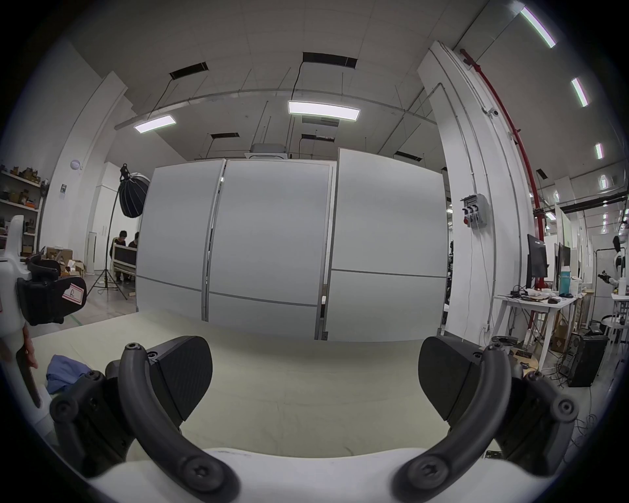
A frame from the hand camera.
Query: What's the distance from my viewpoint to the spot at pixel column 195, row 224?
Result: 4.7 ft
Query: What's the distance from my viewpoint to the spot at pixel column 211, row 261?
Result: 4.7 ft
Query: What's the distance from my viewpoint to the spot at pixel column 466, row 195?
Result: 6.0 ft
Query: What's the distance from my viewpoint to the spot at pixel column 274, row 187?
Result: 4.9 ft
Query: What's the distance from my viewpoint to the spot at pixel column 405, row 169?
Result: 5.1 ft
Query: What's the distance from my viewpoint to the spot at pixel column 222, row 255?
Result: 4.7 ft
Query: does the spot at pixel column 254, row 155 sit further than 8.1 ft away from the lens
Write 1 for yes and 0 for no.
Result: 1
